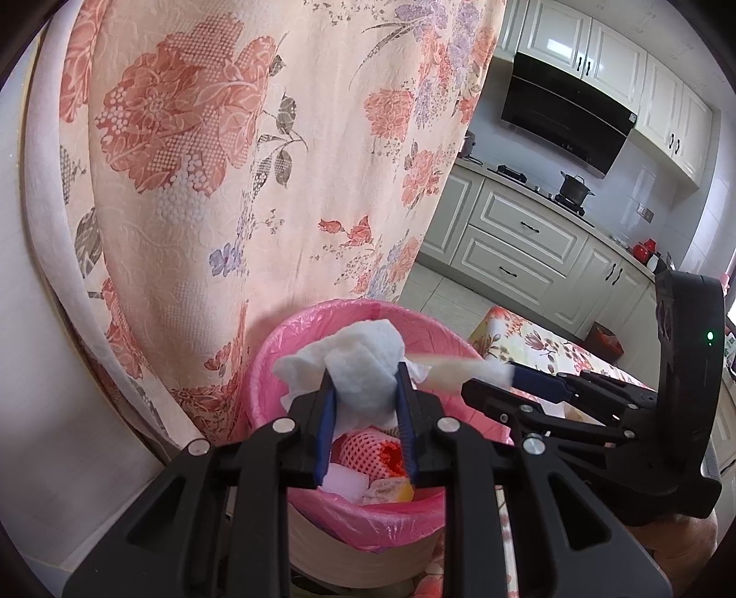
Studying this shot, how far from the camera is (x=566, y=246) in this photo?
4.566 ft

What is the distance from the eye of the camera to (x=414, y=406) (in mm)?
90

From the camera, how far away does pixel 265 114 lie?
151mm

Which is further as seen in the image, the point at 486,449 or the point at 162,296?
the point at 162,296

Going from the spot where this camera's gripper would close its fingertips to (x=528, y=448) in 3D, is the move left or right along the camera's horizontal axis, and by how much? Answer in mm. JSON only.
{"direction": "right", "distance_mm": 46}

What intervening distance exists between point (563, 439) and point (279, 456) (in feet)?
0.369

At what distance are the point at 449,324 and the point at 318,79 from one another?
146.2 centimetres

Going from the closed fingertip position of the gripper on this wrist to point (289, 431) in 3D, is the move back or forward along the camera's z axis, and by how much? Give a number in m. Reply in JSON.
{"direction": "back", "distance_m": 0.056}

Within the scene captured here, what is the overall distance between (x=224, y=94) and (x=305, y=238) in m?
0.193

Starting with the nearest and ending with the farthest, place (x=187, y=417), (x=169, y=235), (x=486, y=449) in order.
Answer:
(x=486, y=449) < (x=169, y=235) < (x=187, y=417)

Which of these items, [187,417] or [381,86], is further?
[381,86]

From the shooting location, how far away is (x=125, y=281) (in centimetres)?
11.2

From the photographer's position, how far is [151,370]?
0.134 metres

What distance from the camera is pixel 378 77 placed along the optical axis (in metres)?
0.222

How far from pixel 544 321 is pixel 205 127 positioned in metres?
2.034

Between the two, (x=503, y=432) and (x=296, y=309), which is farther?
(x=296, y=309)

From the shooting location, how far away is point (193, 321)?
145 millimetres

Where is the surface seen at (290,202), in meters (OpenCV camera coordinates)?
(-0.067, -0.089, 0.235)

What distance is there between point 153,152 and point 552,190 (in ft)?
7.534

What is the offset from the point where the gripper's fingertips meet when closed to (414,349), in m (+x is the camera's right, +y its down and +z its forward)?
(0.059, 0.023, 0.212)

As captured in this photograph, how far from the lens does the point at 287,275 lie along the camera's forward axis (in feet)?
0.937

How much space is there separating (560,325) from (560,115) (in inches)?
57.97

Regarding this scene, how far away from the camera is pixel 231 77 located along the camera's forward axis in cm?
9.0

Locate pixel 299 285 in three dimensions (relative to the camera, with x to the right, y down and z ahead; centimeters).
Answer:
(-7.5, -1.9, 31.6)

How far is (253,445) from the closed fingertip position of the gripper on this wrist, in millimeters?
71

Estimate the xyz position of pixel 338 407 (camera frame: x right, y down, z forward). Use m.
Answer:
(-0.011, 0.042, 0.107)

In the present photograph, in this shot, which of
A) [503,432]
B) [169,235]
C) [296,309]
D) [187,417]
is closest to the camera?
[169,235]
